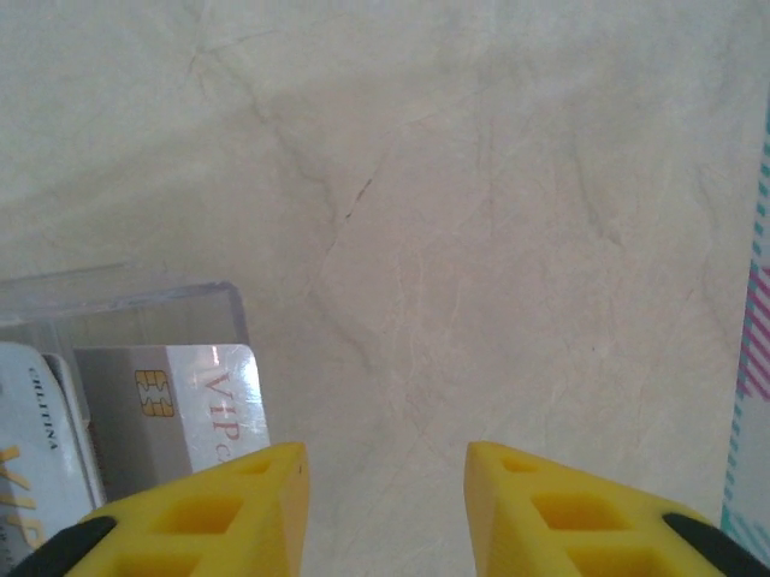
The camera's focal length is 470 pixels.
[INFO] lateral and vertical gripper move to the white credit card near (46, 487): 0.073 m to the left; 0.009 m down
